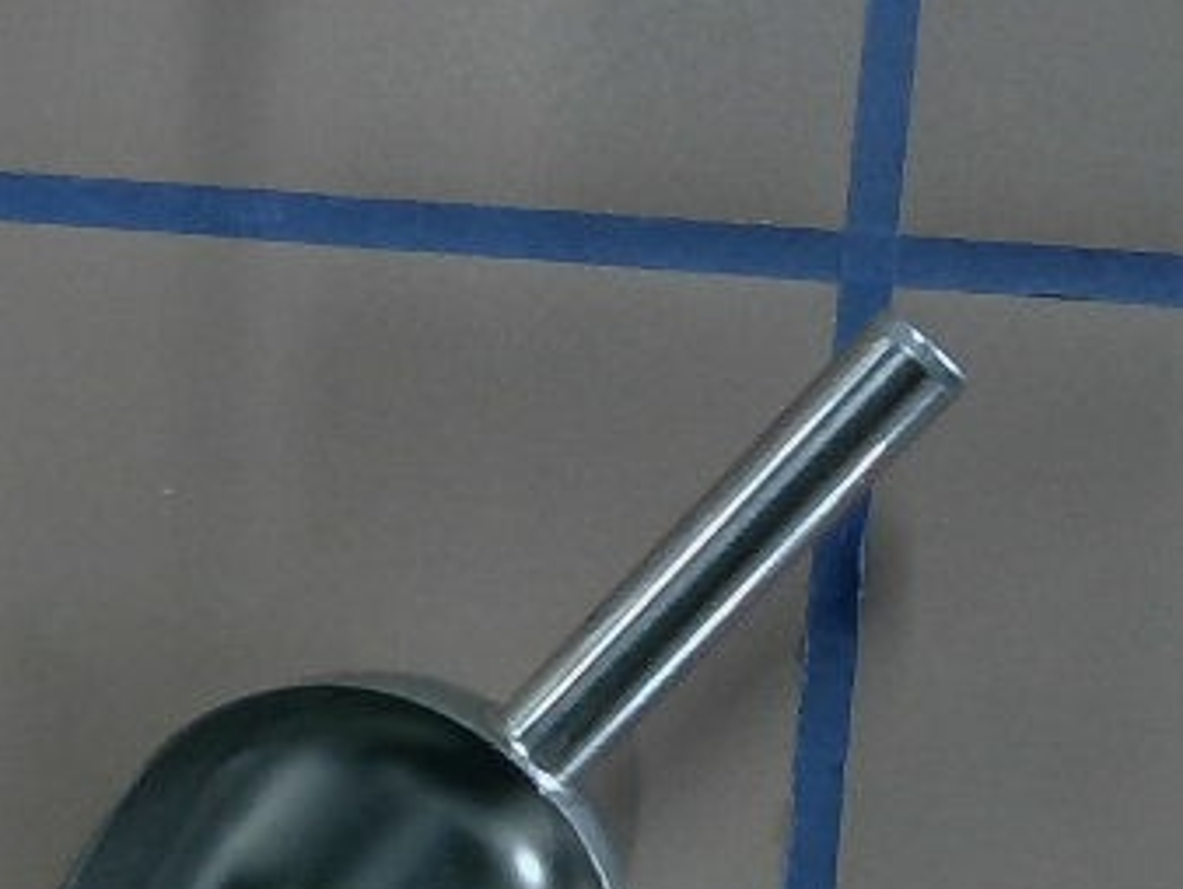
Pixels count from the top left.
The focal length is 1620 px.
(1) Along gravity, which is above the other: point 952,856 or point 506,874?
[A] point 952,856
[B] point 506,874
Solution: B
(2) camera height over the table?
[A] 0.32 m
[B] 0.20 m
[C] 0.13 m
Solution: A
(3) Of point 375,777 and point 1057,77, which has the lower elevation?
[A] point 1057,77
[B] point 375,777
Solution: A
